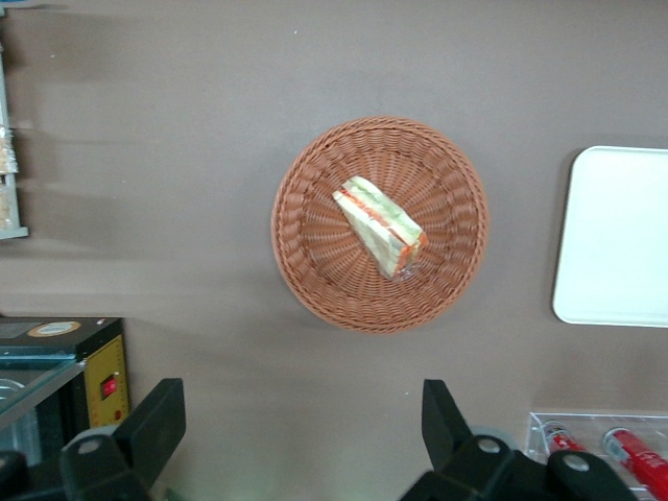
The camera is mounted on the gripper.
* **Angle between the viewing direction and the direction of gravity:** 9°
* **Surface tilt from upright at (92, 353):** 2°
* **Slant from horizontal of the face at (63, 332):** 90°
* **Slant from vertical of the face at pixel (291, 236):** 29°
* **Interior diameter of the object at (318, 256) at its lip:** 27 centimetres
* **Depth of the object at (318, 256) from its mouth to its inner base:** 5 centimetres
